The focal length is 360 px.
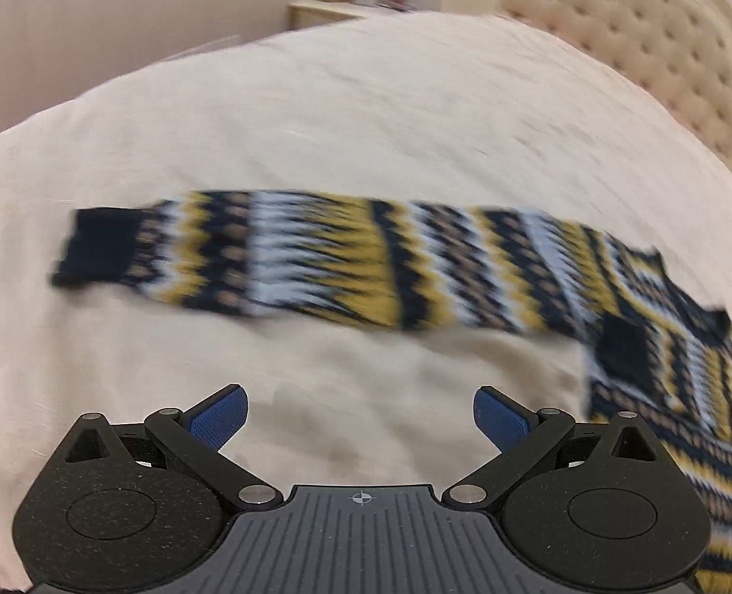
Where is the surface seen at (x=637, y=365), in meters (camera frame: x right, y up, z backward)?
(0.219, -0.052, -0.221)

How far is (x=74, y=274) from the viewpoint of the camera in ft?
0.503

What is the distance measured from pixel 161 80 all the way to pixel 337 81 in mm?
199

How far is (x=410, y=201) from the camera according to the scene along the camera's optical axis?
0.253m

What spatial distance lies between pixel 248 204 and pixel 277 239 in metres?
0.034

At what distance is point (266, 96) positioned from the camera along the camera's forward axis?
0.303 m

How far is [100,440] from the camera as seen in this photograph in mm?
68

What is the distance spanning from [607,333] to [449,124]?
274 millimetres

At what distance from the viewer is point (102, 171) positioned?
19.4 centimetres

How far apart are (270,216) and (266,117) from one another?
5.43 inches

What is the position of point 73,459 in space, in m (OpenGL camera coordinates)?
(-0.074, -0.040, -0.060)

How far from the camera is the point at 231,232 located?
194 mm

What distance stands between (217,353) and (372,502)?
12.8 centimetres

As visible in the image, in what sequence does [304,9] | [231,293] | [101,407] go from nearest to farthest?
[101,407], [231,293], [304,9]

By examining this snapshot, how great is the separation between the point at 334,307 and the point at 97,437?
135mm

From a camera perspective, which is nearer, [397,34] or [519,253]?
[519,253]

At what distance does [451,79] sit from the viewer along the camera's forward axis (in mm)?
444

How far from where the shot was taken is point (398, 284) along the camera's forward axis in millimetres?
205

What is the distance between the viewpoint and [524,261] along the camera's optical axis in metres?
0.243

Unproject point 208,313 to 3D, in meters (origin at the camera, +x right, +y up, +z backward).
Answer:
(-0.082, -0.008, -0.172)

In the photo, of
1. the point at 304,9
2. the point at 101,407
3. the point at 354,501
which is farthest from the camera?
the point at 304,9

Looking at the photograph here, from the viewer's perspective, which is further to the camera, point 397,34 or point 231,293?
point 397,34

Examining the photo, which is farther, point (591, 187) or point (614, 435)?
point (591, 187)
